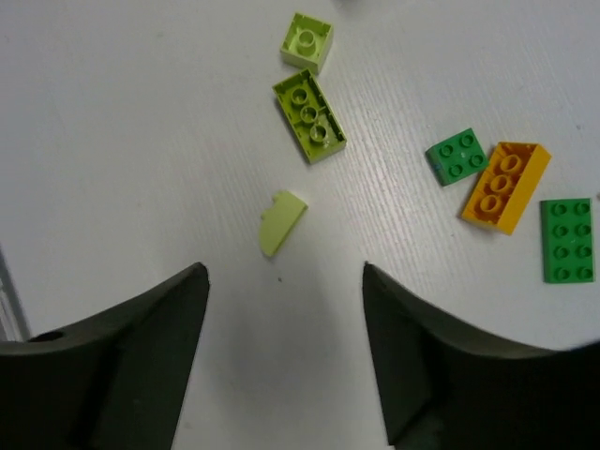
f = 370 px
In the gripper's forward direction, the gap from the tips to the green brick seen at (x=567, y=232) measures 88 millimetres.
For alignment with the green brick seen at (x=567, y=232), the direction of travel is right.
